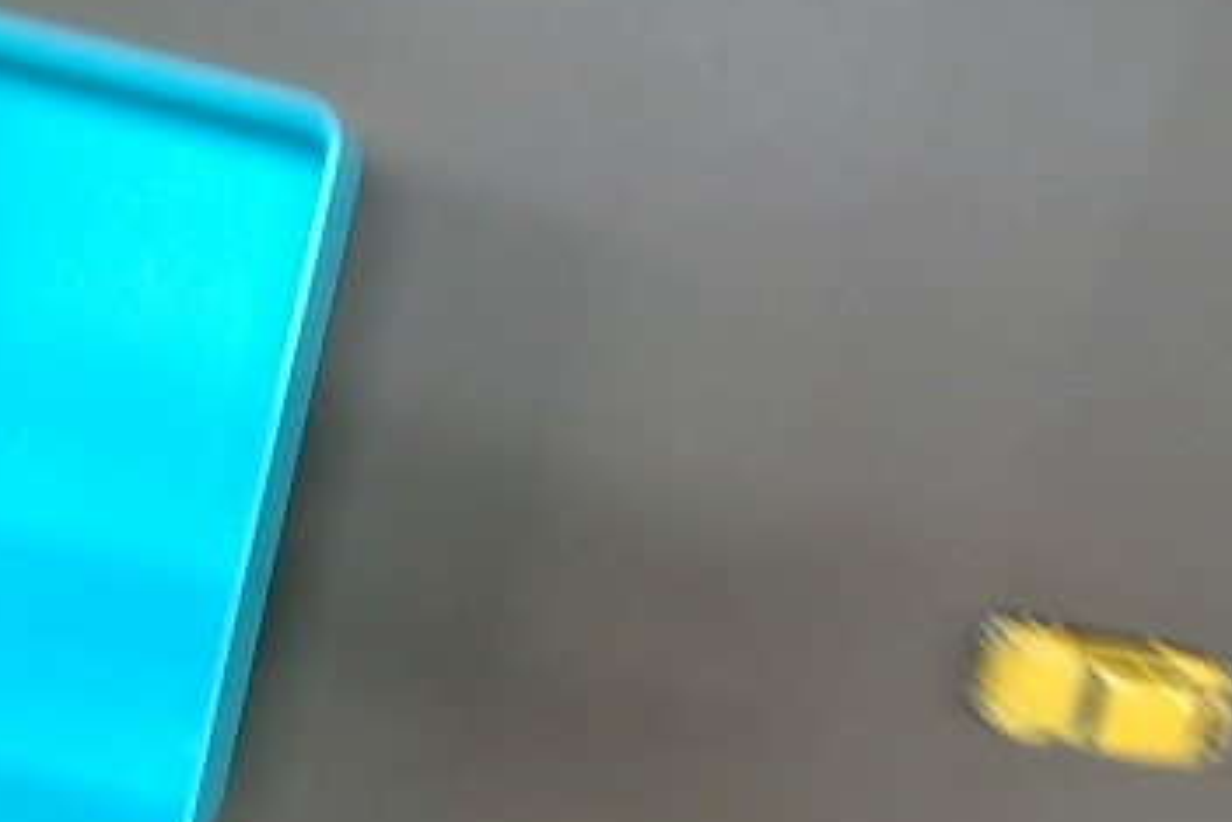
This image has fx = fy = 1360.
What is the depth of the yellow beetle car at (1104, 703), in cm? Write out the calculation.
Actual size ~ 4.9 cm
Edge pixels: (1096, 749), (1118, 636)
Size in the image = sqrt((1118 - 1096)**2 + (749 - 636)**2) = 115 px
Depth = focal length * actual size / size in the image = 1360 * 4.9 / 115 = 57.9 cm
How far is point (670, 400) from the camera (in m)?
0.567
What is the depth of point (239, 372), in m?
0.565
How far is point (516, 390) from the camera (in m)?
0.567
